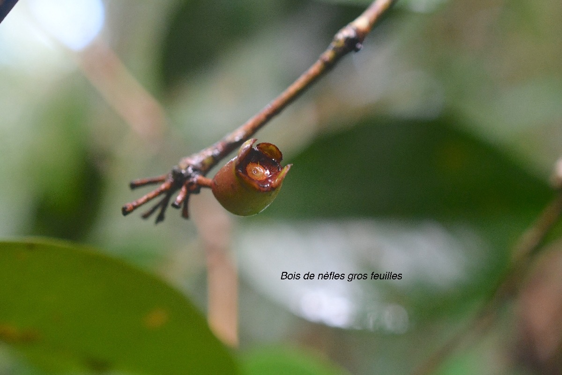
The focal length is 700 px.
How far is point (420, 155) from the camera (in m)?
0.209
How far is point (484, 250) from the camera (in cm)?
20.3
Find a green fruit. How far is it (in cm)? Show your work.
Pixel: (250, 179)
Opposite edges: (224, 207), (277, 148)
Span in the image = sqrt((277 - 224)**2 + (207 - 148)**2) = 79 px
Physical span ~ 1.2 cm
Distance from the camera = focal length * physical span / span in the image = 700 * 1.2 / 79 = 10.6 cm
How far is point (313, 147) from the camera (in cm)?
22.0
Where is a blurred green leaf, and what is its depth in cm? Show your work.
Pixel: (410, 179)
Opposite edges: (292, 169), (548, 188)
Span in the image = sqrt((548 - 292)**2 + (188 - 169)**2) = 257 px
Physical span ~ 7.7 cm
Distance from the camera = focal length * physical span / span in the image = 700 * 7.7 / 257 = 21.0 cm
